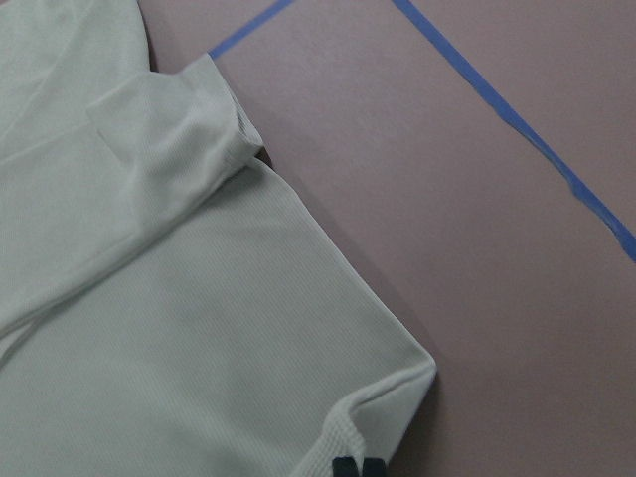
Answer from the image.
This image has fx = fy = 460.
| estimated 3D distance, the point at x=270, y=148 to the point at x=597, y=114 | 219 millimetres |
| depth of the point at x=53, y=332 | 340 millimetres |
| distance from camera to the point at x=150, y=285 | 329 millimetres |
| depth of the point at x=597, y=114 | 291 millimetres |
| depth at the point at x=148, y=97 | 366 millimetres |
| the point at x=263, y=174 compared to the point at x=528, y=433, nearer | the point at x=528, y=433 |
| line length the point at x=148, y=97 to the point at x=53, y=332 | 194 millimetres |
